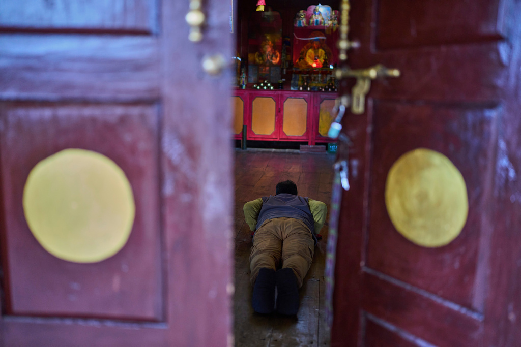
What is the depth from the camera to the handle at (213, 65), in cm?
94.6
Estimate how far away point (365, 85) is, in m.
1.271
